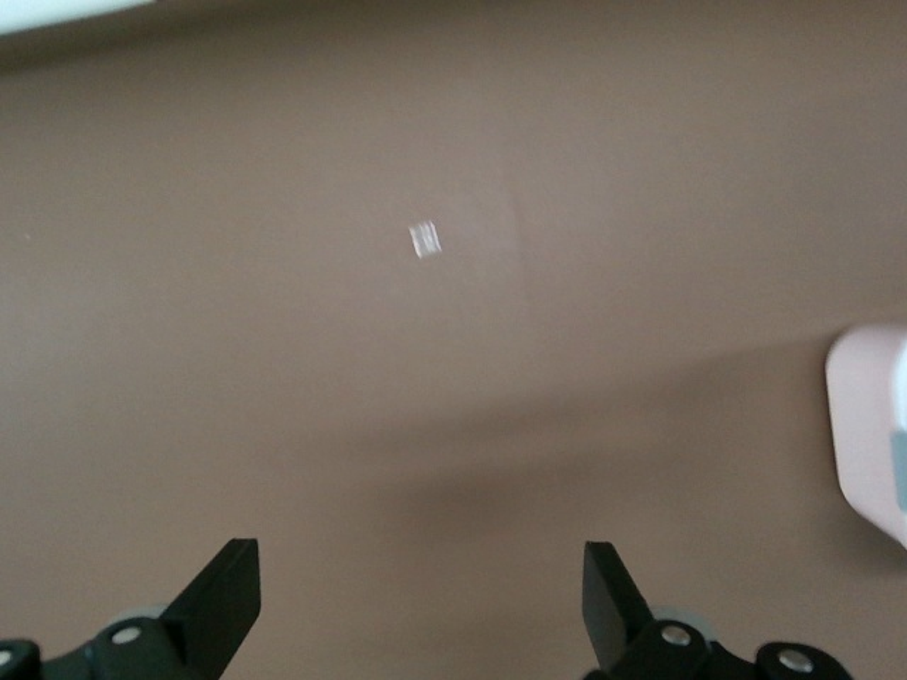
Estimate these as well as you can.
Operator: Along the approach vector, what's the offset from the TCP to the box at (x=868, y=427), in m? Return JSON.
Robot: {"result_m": 0.275}
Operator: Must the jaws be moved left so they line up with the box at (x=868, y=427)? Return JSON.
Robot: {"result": false}
